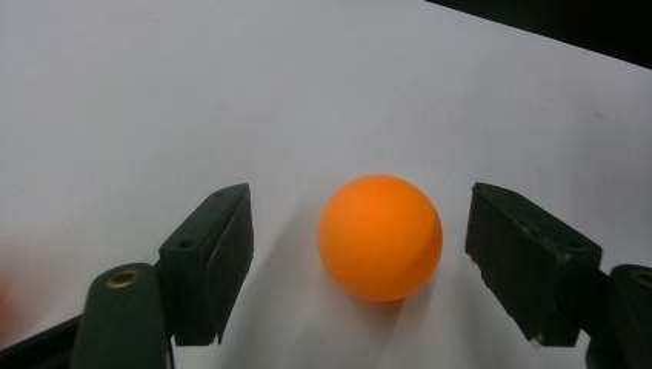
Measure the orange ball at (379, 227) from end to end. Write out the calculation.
True span ≈ 3.9 cm
Edge pixels: (379, 176), (379, 302)
Apparent span = 302 - 176 = 126 px
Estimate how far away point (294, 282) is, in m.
0.12
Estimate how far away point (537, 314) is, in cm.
7.0
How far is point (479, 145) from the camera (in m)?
0.17
